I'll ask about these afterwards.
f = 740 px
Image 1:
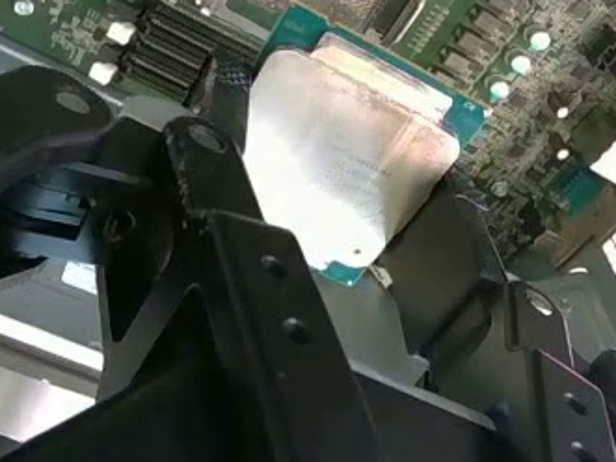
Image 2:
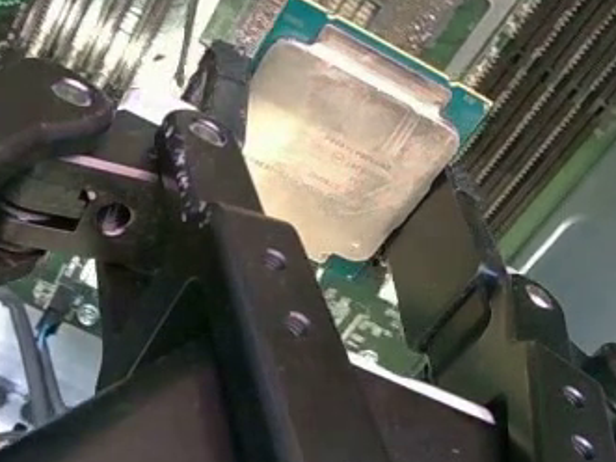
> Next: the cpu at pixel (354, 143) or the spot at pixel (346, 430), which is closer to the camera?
spot at pixel (346, 430)
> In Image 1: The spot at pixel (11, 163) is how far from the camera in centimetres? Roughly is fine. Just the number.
9
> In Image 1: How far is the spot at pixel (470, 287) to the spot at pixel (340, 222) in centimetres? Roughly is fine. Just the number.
4
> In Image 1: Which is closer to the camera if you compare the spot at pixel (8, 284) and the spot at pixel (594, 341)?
spot at pixel (8, 284)
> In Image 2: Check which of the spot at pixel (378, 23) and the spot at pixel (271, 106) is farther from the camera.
spot at pixel (378, 23)
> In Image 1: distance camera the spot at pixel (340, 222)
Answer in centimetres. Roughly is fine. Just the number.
15
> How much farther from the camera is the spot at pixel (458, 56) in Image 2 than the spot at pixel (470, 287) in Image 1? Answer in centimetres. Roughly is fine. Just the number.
8
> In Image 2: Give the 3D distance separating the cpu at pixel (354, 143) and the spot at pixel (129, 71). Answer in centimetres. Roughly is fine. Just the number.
10
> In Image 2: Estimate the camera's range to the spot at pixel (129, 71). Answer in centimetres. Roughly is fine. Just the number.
21
